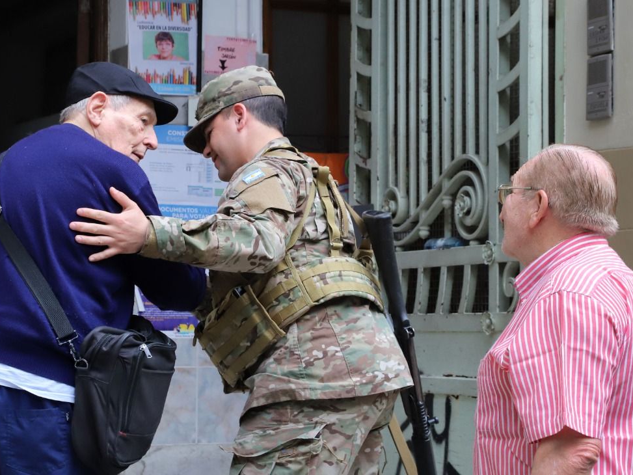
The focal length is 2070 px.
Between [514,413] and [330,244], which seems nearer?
[514,413]

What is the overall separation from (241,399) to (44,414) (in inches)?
227

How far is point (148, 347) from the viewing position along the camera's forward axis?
186 inches

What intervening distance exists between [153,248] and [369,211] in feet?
6.16

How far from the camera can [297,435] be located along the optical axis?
18.0ft

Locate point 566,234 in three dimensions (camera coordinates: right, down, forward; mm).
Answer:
(531, -6, 4400)

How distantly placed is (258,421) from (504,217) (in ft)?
4.19

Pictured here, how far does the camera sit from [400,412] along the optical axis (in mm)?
9626

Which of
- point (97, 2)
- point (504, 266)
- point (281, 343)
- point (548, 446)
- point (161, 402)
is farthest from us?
point (97, 2)

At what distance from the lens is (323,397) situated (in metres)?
5.51

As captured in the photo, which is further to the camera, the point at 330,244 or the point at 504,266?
the point at 504,266

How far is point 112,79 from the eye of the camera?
5.20 metres

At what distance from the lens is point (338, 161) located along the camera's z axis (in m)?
11.6

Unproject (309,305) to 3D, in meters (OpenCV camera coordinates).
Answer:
(-0.02, 0.18, 5.61)

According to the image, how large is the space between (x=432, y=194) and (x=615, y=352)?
5.18 metres

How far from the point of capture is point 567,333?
3949 mm

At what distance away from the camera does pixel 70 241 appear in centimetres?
466

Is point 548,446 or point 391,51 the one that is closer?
point 548,446

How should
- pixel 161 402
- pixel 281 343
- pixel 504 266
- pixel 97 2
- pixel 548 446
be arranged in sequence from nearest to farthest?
pixel 548 446, pixel 161 402, pixel 281 343, pixel 504 266, pixel 97 2

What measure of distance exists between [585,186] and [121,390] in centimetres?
112

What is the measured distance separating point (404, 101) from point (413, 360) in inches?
105

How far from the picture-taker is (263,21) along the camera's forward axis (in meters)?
12.2

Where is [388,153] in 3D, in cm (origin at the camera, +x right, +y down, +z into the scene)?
(34, -40, 985)
